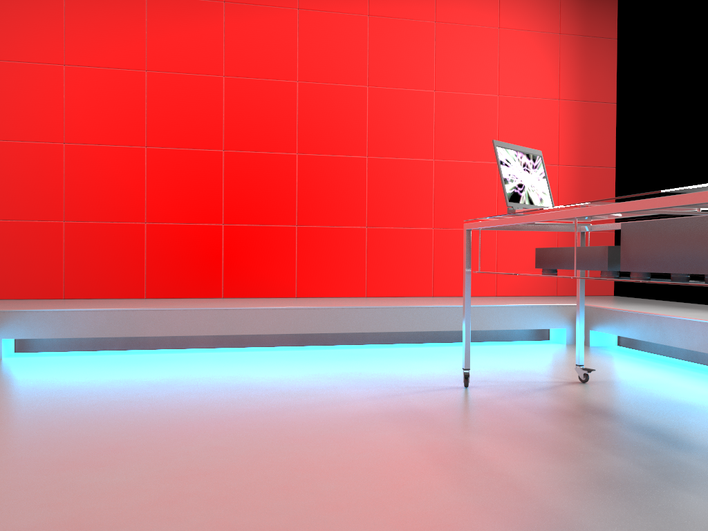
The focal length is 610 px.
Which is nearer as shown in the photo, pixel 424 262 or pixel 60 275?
pixel 60 275

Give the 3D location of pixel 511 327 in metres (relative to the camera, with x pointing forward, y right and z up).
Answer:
(3.75, 0.97, -0.38)

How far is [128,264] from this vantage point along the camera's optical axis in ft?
13.2

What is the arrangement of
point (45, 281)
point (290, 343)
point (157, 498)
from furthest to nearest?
point (45, 281), point (290, 343), point (157, 498)

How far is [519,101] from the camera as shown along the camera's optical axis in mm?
4602

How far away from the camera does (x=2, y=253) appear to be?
12.7 ft

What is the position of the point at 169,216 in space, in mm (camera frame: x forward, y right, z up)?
(4073, -1224, 328)

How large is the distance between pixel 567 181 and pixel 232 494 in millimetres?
4009

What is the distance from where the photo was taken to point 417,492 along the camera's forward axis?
54.5 inches

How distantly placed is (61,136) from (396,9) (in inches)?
96.3

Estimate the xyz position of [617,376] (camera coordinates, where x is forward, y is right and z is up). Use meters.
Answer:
(2.79, 1.20, -0.51)

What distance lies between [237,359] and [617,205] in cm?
214

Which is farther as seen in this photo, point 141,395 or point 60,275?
point 60,275

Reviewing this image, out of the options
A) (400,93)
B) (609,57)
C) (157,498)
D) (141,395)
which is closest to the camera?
(157,498)

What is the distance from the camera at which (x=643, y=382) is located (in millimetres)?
2655

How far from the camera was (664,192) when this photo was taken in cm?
141

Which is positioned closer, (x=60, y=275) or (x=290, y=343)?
(x=290, y=343)

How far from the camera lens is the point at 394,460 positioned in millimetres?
1603

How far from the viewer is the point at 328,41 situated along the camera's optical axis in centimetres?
429

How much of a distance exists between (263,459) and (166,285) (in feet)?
8.85

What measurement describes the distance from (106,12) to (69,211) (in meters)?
1.31

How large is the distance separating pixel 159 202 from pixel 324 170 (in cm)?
113

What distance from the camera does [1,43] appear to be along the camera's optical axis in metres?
3.84
